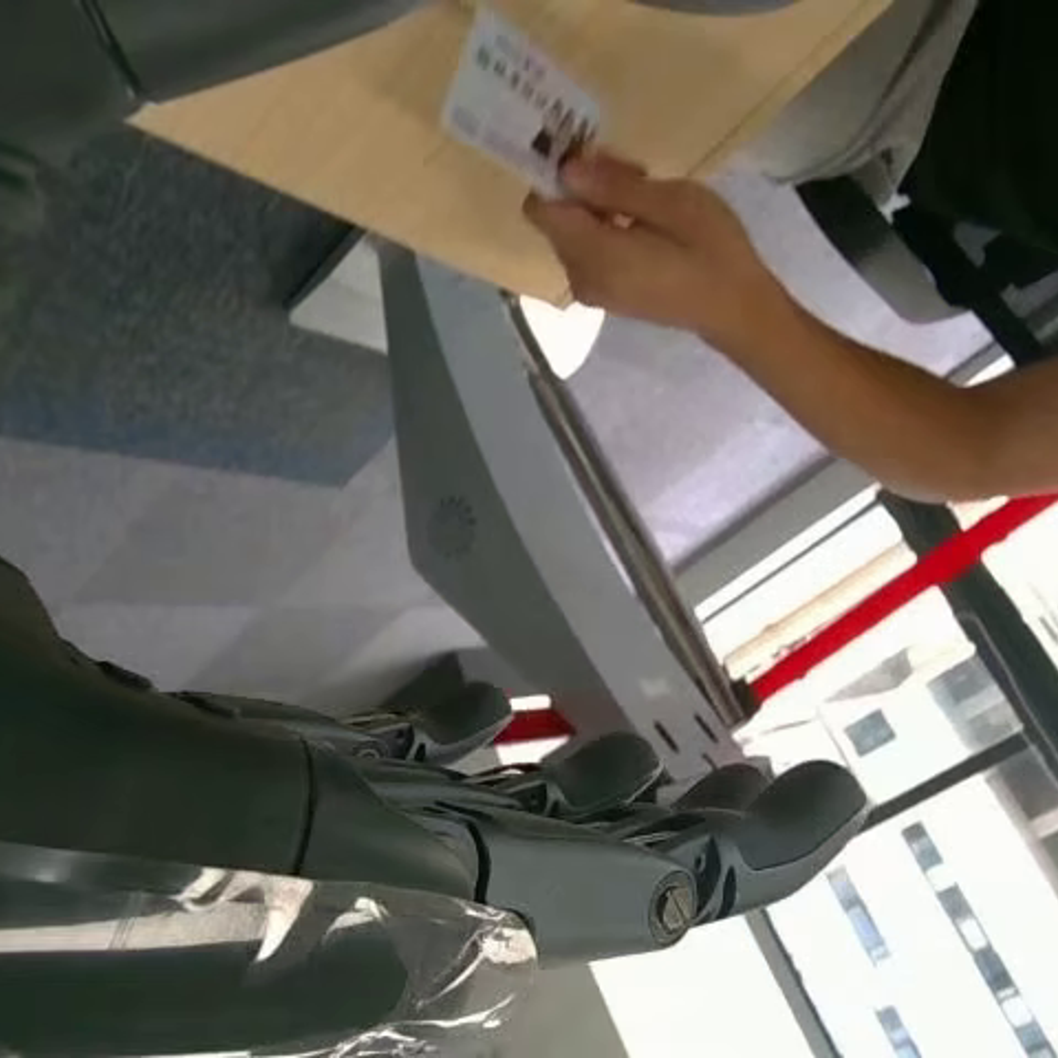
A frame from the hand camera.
From the camera's view, to reach the ID card near (519, 106), which way must the worktop near (347, 142) travel horizontally?
a: left
b: right
-> b: right
Based on the photo, is the ID card near (519, 106) too wide to grip with fingers that open to 2 cm?
a: Yes
b: No
-> a: Yes
